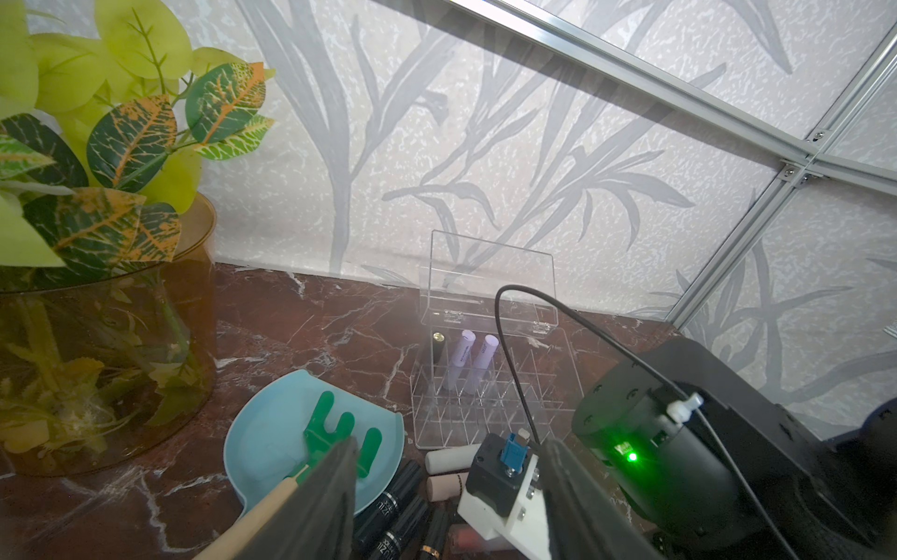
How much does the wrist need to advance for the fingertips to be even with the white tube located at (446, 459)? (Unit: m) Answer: 0.135 meters
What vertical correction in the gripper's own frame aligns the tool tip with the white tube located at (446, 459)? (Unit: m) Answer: down: 0.197 meters
